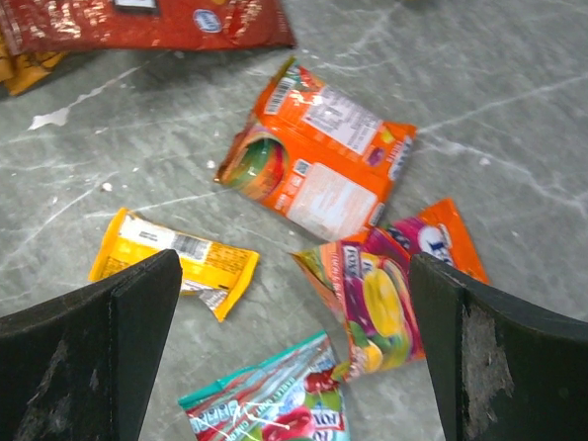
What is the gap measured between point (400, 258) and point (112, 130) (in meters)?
0.286

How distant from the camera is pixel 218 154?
36.5 centimetres

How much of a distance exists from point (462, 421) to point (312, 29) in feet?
1.227

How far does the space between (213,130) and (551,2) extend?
0.386 m

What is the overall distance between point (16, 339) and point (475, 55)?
1.450ft

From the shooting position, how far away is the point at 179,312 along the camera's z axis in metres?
0.349

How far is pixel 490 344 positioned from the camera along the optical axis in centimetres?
8.6

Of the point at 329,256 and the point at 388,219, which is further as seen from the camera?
the point at 388,219

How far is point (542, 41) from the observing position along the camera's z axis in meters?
0.394

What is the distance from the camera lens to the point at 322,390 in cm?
32.3

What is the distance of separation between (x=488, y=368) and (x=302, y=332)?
10.90 inches

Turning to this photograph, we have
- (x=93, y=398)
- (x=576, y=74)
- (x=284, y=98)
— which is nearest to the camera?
(x=93, y=398)

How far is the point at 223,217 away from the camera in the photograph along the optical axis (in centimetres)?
35.9

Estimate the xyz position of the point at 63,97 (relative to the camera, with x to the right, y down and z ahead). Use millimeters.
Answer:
(-214, -114, 363)

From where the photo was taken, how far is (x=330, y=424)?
1.021 feet

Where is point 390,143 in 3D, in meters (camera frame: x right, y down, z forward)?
(0.084, -0.066, 0.332)

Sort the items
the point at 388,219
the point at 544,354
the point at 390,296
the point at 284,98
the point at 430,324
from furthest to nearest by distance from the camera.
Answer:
1. the point at 388,219
2. the point at 284,98
3. the point at 390,296
4. the point at 430,324
5. the point at 544,354

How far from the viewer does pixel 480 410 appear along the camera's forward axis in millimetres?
90

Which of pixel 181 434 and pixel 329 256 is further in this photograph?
pixel 181 434

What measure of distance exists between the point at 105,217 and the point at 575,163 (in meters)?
0.462

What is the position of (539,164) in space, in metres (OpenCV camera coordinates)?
(0.248, -0.056, 0.380)

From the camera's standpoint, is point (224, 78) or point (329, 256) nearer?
point (329, 256)

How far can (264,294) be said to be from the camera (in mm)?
354
